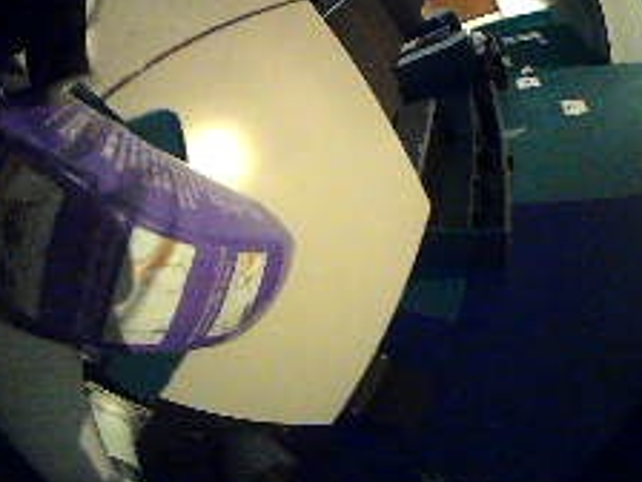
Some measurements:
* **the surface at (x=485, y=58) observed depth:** 54.5 inches
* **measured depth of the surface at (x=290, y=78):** 13.8 inches
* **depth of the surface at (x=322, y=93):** 16.1 inches
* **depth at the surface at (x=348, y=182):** 19.1 inches
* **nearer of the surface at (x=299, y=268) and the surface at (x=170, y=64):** the surface at (x=170, y=64)
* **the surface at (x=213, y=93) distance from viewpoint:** 10.3 inches
